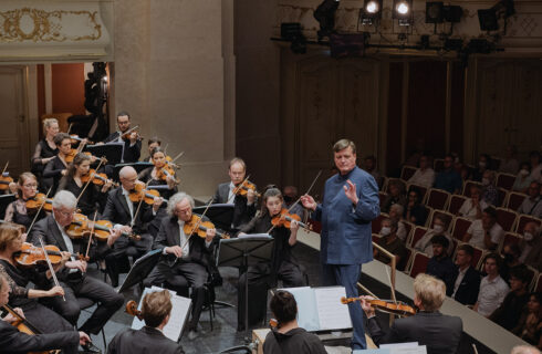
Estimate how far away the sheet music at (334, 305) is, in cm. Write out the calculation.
Endpoints: (329, 286), (336, 330)
Actual size ≈ 28.0 cm
Size in the image = √((336 − 329)² + (330 − 286)²) = 45 px
Focal length ≈ 780 px
Depth = focal length × actual size / size in the image = 780 × 28.0 / 45 = 485.3 cm
